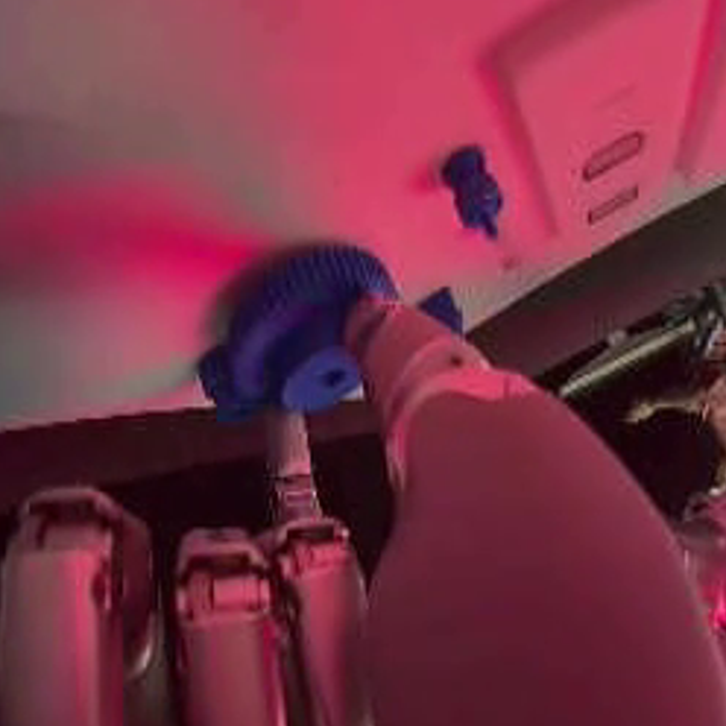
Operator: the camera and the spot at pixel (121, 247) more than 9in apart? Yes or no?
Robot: No
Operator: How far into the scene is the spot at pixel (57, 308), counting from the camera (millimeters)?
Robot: 89mm
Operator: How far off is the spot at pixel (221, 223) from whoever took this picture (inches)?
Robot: 3.9in
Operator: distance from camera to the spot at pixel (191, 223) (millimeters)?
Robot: 93mm
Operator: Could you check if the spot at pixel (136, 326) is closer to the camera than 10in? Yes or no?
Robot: Yes
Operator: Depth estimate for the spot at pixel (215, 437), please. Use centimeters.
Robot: 25.7cm
